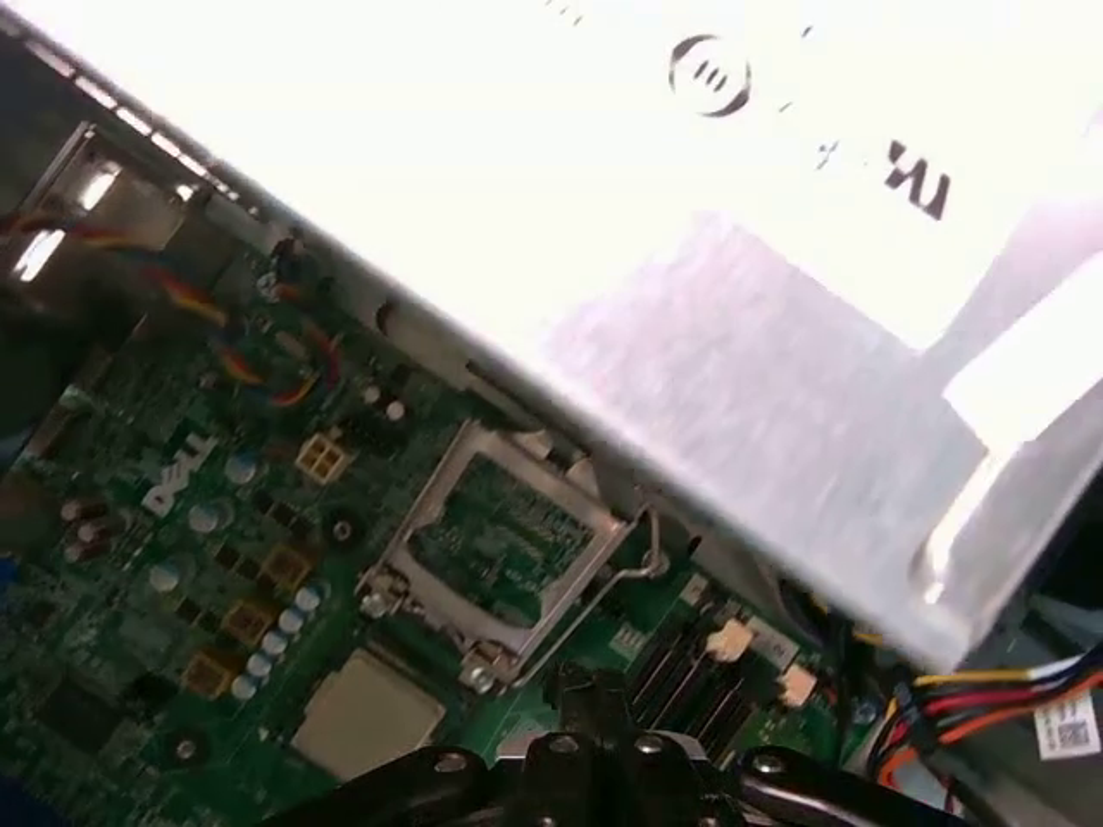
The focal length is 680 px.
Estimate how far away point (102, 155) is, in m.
0.157
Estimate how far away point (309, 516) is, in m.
0.191
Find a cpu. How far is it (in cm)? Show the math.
Pixel: (366, 715)
Endpoints: (322, 767), (415, 674)
Apparent size = sqrt((415 - 322)^2 + (767 - 674)^2) = 132 px
Physical size: about 3.6 cm
Distance = focal length * physical size / apparent size = 680 * 3.6 / 132 = 18.5 cm
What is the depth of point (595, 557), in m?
0.170
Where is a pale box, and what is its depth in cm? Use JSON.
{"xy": [776, 397], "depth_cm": 5.1}
